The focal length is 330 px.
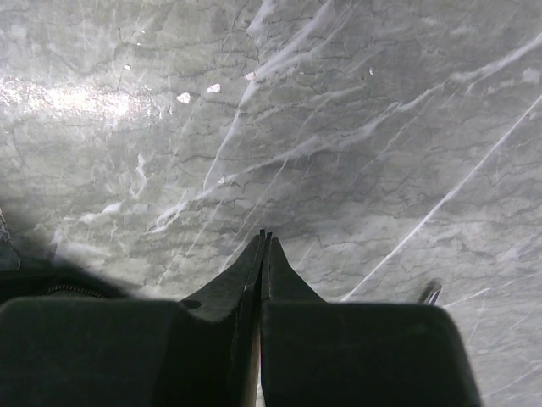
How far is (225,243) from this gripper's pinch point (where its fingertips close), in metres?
0.019

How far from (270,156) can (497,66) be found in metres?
0.092

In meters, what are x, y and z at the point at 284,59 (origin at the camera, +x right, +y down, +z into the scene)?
(0.003, -0.048, 0.112)

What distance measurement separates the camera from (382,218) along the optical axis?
159 millimetres

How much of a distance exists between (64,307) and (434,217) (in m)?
0.164

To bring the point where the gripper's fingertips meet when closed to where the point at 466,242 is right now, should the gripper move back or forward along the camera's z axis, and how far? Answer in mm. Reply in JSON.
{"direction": "forward", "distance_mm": 29}

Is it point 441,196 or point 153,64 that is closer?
point 153,64

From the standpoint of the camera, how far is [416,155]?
141 millimetres

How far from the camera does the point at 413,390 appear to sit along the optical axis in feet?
0.093

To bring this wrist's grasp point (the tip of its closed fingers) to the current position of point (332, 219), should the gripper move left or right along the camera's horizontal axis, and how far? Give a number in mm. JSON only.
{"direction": "right", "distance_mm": 31}

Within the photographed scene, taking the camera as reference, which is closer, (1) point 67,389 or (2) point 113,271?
(1) point 67,389

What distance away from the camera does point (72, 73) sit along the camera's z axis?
10.4 cm

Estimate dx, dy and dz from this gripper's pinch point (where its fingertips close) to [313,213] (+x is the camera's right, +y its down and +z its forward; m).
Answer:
(0.022, -0.013, 0.002)

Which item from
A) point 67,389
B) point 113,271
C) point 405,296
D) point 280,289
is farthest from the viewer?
point 405,296

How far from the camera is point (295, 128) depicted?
12.7 cm

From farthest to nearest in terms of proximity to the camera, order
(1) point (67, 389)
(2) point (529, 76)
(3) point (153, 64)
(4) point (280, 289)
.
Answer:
1. (2) point (529, 76)
2. (3) point (153, 64)
3. (4) point (280, 289)
4. (1) point (67, 389)

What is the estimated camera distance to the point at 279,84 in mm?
116

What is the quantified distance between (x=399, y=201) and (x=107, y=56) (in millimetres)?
130

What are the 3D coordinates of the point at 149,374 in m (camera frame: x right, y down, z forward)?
(-0.012, 0.016, 0.030)

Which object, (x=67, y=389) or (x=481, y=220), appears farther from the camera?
(x=481, y=220)

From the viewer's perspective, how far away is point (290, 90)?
11.8 centimetres

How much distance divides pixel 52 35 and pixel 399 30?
0.359 feet

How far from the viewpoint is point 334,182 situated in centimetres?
14.4

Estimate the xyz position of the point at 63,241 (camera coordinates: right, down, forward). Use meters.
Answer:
(-0.091, 0.017, 0.140)

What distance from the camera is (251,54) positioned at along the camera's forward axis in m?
0.109

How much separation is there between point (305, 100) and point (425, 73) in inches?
1.79

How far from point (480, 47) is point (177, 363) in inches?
5.48
